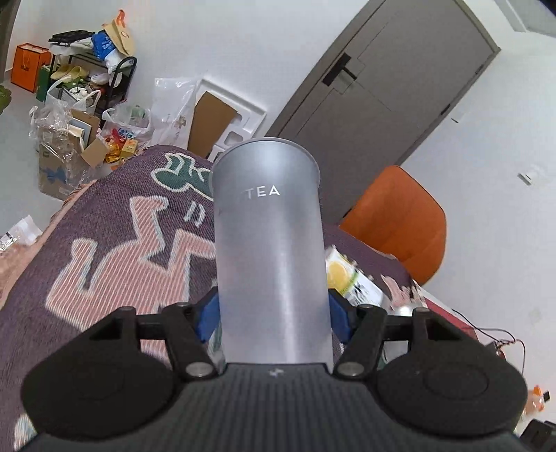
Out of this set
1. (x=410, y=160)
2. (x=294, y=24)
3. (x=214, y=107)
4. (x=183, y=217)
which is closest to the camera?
(x=183, y=217)

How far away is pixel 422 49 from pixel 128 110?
1718mm

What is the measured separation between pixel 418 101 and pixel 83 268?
172.5 cm

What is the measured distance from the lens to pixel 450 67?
1077 mm

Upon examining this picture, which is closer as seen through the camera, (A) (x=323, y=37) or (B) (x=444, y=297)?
(B) (x=444, y=297)

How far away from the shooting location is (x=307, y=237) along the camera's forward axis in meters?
0.124

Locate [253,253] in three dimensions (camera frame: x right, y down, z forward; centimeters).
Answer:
(-1.0, 1.0, 11.6)

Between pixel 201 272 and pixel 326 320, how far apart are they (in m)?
0.185

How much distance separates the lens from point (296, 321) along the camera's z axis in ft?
0.350

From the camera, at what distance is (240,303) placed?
111mm

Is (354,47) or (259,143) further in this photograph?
(354,47)

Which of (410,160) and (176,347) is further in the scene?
(410,160)

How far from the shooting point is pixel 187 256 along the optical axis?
10.69 inches

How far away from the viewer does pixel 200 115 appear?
1.338 meters

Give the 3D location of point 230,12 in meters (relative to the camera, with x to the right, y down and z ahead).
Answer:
(-0.242, -1.170, 0.991)

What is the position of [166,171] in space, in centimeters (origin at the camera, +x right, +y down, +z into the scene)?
(-15.3, -8.4, 33.4)

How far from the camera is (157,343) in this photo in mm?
189

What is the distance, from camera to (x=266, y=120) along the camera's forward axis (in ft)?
4.701

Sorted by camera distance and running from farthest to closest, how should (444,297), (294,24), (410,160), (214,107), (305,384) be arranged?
(410,160), (214,107), (294,24), (444,297), (305,384)

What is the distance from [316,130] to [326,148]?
0.139 m

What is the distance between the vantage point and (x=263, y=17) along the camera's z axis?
101.6 cm

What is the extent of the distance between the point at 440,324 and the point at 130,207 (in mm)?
300

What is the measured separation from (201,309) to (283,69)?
1.452 metres
